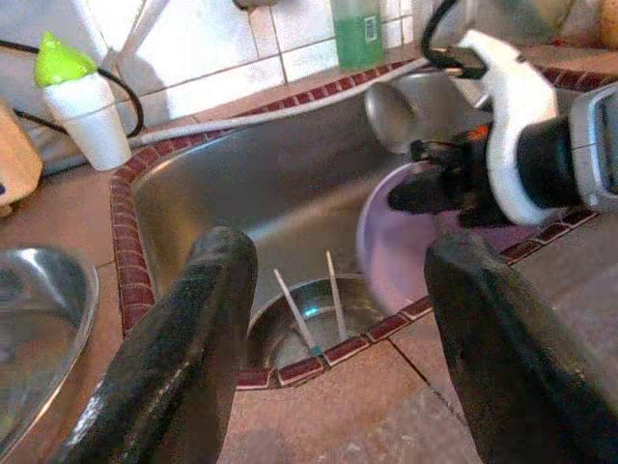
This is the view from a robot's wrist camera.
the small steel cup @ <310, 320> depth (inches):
13.9
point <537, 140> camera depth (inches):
7.3
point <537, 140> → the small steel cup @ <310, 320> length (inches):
9.2
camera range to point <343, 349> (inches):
6.4
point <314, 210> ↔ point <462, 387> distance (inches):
15.7
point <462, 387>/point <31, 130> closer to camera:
point <462, 387>
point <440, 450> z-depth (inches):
4.8
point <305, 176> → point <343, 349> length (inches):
12.8
